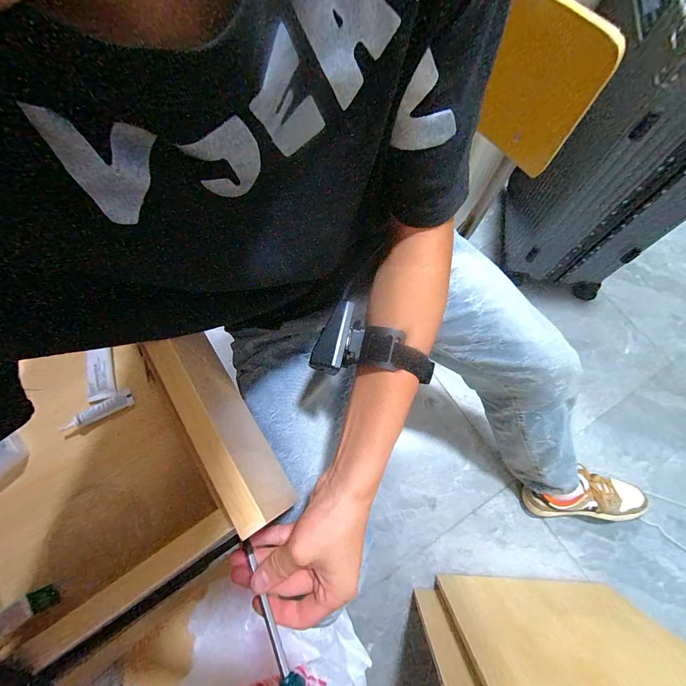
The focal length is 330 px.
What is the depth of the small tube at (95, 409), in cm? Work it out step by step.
Edge pixels: (62, 429), (133, 396)
Physical span ≈ 7.9 cm
Span in the image = √((133 − 62)² + (429 − 396)²) = 78 px
Distance = focal length × physical span ÷ span in the image = 330 × 7.9 ÷ 78 = 33.4 cm
